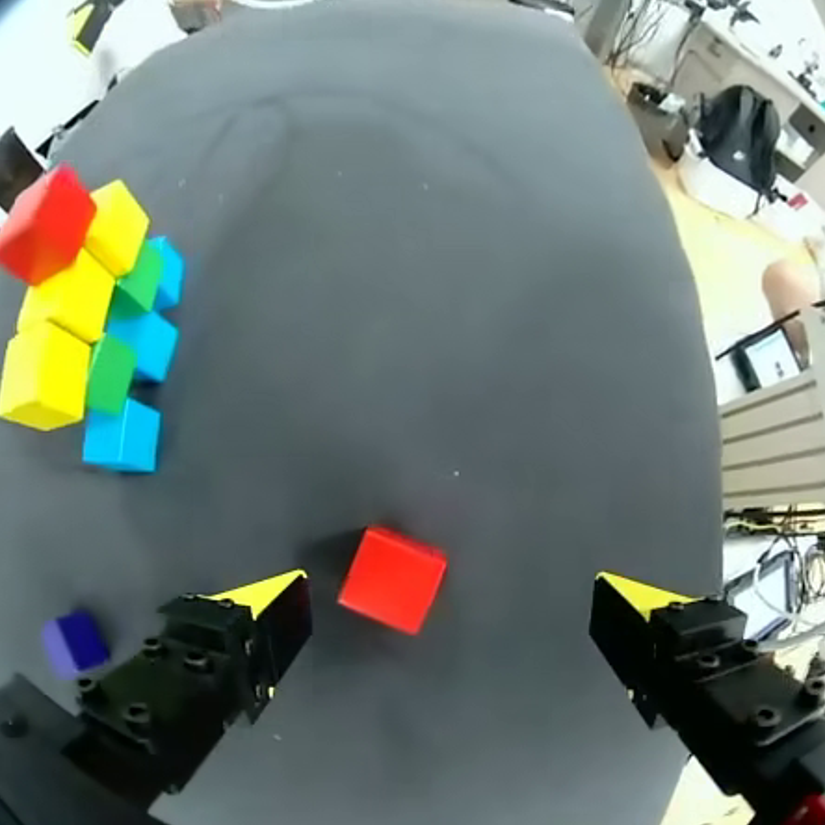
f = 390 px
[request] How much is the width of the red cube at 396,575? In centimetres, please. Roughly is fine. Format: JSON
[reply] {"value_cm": 3}
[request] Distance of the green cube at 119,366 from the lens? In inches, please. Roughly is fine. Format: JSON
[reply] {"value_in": 5}
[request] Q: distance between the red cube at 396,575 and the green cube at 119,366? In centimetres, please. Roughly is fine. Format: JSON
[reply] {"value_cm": 14}
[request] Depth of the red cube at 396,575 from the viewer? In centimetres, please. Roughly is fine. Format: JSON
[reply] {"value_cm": 13}
